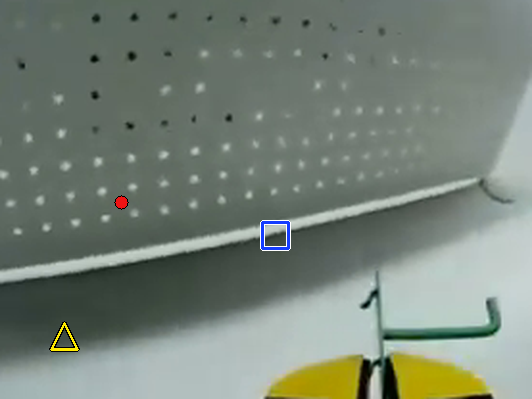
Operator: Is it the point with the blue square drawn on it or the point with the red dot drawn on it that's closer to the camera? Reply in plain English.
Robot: Looks like the point with the red dot drawn on it.
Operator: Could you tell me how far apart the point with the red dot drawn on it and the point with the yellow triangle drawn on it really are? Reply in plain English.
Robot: I get 11.6 centimetres.
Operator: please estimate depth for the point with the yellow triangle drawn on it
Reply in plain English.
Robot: It's 27.5 centimetres away.
